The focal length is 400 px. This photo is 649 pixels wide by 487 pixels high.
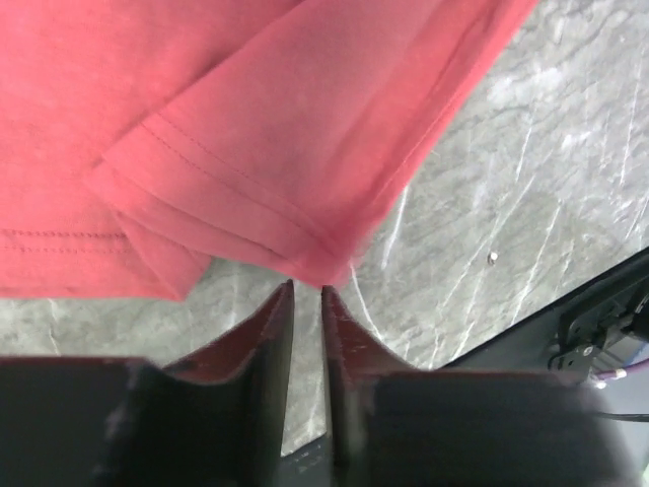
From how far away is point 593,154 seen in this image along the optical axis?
246mm

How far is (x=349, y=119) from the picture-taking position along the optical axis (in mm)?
154

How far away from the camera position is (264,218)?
0.159 m

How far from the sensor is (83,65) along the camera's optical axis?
4.78 inches

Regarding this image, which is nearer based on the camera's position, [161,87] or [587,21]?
[161,87]

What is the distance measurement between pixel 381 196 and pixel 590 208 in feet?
0.579

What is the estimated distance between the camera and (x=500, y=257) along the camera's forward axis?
0.823 ft

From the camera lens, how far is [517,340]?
0.302 meters

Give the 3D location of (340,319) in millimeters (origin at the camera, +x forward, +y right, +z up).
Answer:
(107, 5, -20)

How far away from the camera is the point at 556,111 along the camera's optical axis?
0.217 meters

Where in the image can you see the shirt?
(254, 122)

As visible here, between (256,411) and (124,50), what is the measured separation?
0.383 feet

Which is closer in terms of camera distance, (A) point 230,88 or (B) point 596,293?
(A) point 230,88

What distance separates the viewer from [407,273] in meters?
0.221

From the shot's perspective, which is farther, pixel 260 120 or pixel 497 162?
pixel 497 162

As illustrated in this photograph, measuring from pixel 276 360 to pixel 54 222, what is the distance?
98 mm

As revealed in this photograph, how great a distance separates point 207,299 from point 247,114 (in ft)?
0.276

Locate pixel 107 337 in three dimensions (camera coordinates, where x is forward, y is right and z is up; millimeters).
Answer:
(163, -89, -38)
